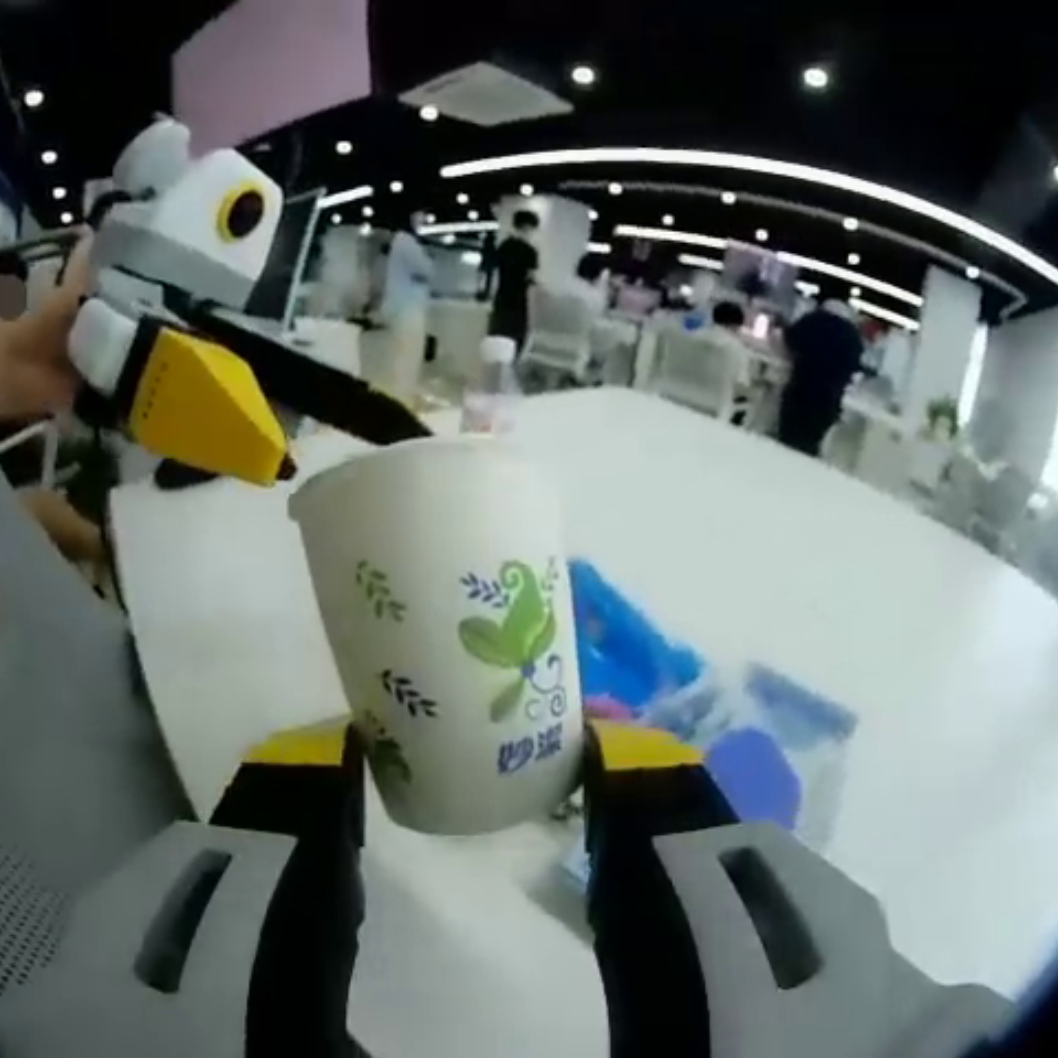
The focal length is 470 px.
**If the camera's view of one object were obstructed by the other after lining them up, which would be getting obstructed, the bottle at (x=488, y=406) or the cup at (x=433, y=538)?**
The bottle

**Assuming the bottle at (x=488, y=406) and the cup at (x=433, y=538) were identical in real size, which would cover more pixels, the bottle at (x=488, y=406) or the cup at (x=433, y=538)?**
The cup

